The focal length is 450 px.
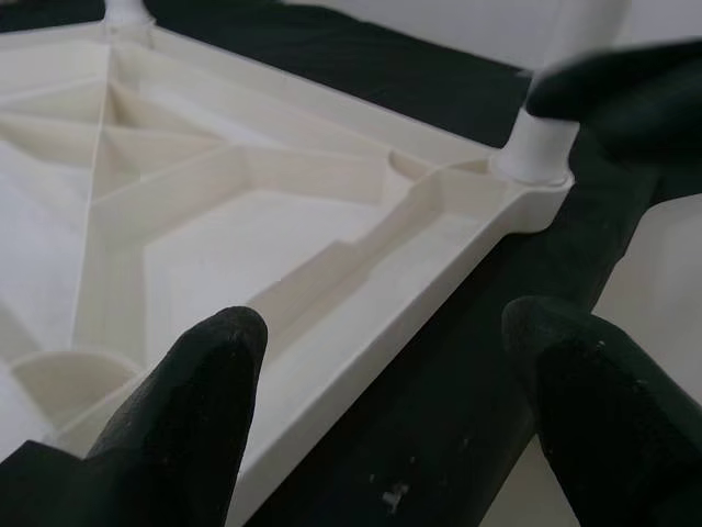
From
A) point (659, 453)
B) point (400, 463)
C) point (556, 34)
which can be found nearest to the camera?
point (659, 453)

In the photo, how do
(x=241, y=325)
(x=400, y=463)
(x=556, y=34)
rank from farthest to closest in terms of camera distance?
(x=556, y=34) > (x=400, y=463) > (x=241, y=325)

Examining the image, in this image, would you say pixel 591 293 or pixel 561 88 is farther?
pixel 591 293

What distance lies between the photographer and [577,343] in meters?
0.079

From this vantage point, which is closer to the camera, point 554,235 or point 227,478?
point 227,478

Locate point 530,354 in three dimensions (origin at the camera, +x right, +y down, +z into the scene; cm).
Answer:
(3.6, 1.8, 9.1)

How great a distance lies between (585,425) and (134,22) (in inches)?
22.88

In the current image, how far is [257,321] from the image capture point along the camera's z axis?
10.0 cm

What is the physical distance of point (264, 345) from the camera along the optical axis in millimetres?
104

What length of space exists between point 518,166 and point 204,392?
28.0cm

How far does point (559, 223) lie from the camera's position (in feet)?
1.108

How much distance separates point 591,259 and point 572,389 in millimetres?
273

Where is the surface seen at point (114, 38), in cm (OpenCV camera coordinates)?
(-25.7, -23.9, 47.3)

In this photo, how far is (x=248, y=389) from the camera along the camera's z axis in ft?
0.292

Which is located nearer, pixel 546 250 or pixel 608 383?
pixel 608 383

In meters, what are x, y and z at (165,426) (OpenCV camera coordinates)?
(-0.027, 0.023, 0.062)

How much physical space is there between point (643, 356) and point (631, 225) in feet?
1.154

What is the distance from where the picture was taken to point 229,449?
7.8cm

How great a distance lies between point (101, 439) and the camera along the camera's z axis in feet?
0.202

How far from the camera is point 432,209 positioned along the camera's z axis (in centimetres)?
30.2

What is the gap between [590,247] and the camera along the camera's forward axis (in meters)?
0.326

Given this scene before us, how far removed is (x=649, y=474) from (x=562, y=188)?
0.281 m

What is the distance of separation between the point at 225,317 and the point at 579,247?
0.297 metres
